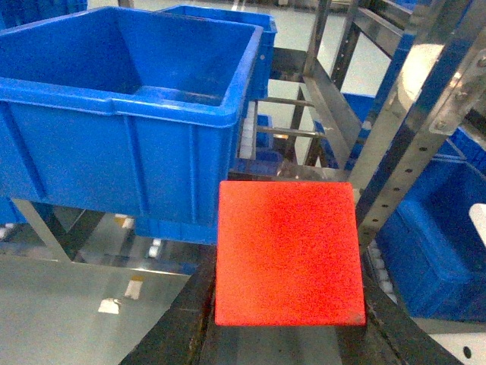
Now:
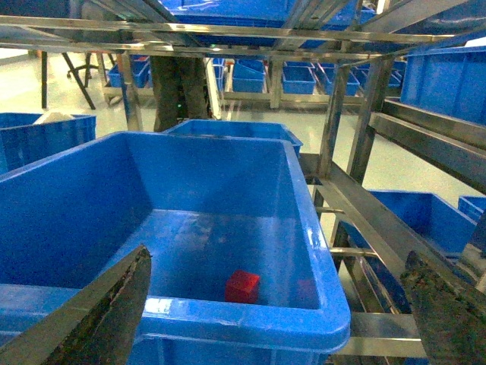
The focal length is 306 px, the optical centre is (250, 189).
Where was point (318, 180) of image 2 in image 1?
[302, 78]
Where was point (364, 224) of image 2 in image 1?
[327, 114]
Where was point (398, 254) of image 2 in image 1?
[344, 135]
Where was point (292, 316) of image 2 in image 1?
[205, 108]
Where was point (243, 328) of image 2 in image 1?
[173, 109]
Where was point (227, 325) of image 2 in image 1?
[163, 107]
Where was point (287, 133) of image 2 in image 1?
[270, 23]
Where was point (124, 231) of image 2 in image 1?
hidden
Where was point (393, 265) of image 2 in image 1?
[337, 143]
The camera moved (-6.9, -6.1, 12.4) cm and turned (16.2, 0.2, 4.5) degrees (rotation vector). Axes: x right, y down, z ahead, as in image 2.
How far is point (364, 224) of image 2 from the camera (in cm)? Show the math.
Same point in image 1: (327, 114)
Lens distortion: small
Corrected for the turn = (327, 114) rotated by (-16.2, -0.2, -4.5) degrees = (321, 196)
Shift in x = 321 - 364 = -43 px
Pixels from centre = 321 - 250 = 71 px
Depth = (focal length * move right - pixels from centre * move ahead) / shift = (306 * (-6.9) - 71 * 12.4) / (-43) = (-2111.4 - 880.4) / (-43) = -2991.8 / (-43) = 69.6 cm
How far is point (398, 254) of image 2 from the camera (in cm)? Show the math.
Same point in image 1: (344, 135)
Lens distortion: small
Corrected for the turn = (344, 135) rotated by (-16.2, -0.2, -4.5) degrees = (341, 215)
Shift in x = 341 - 398 = -57 px
Pixels from centre = 341 - 250 = 91 px
Depth = (focal length * move right - pixels from centre * move ahead) / shift = (306 * (-6.9) - 91 * 12.4) / (-57) = (-2111.4 - 1128.4) / (-57) = -3239.8 / (-57) = 56.8 cm
